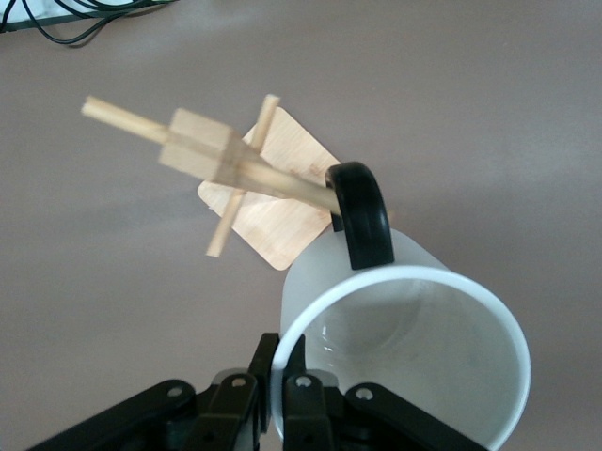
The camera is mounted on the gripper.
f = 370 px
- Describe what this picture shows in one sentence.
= A black robot gripper holds the rim of a white mug with a black handle next to a wooden stand with pegs on a grey surface.
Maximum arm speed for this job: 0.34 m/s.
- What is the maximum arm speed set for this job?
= 0.34 m/s
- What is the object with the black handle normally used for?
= It is normally used for holding drinks such as coffee or tea.
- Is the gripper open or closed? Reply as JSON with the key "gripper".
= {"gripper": "closed"}
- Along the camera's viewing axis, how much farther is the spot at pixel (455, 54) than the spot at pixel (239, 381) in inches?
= 14.0
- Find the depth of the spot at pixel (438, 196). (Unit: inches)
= 19.1
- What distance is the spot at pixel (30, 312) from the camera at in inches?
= 20.2
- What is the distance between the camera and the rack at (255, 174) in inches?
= 7.1
